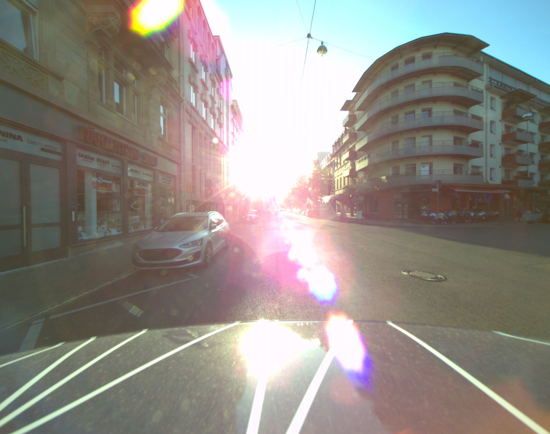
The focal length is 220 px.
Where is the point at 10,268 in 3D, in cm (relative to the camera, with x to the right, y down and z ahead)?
(-630, 121, 531)

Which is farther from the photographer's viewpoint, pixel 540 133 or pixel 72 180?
pixel 540 133

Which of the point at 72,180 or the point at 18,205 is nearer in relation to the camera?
the point at 18,205

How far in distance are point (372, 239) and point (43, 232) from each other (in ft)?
40.4

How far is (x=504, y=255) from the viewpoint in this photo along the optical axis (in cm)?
774

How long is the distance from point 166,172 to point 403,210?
23.3 metres

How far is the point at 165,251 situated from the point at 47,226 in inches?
168

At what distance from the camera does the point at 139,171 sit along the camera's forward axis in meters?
10.4

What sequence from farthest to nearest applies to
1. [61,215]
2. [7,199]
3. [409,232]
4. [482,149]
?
[482,149]
[409,232]
[61,215]
[7,199]

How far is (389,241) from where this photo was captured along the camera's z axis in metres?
10.3

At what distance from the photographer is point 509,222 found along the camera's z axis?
903 inches

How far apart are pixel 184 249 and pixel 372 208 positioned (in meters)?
28.7

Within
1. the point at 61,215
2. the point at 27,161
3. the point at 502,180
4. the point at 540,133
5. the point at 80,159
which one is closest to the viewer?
the point at 27,161

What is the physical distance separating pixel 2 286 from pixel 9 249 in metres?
1.01

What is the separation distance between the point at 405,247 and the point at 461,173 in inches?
874

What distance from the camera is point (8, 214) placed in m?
5.29

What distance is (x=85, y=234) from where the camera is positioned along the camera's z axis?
7.84 m

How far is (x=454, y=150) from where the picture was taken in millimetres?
20607

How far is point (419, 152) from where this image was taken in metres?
21.2

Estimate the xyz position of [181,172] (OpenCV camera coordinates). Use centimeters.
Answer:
(-612, -293, 1431)

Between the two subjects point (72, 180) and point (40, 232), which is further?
point (72, 180)

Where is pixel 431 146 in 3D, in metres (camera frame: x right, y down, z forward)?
(15.14, -6.82, 20.87)

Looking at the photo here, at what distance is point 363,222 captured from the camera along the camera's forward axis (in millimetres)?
23566
